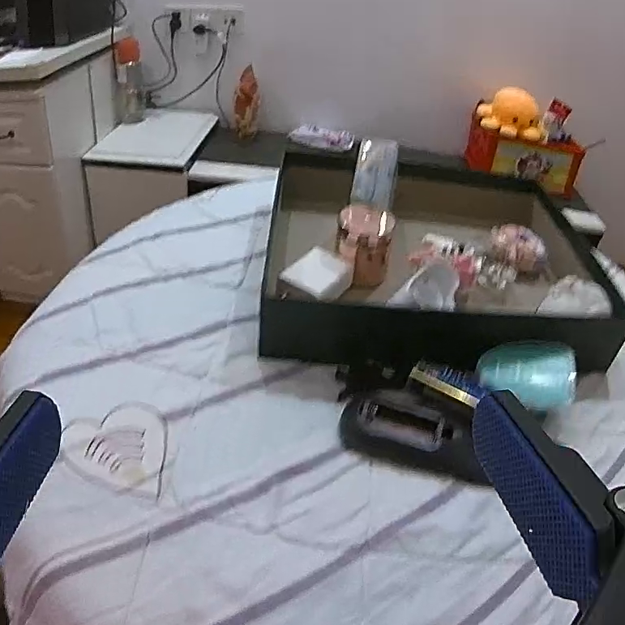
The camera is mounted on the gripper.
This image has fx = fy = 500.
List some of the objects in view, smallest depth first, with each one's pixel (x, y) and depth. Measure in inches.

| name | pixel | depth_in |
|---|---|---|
| orange plush toy | [512, 112] | 48.1 |
| clear plastic bottle | [130, 94] | 56.6 |

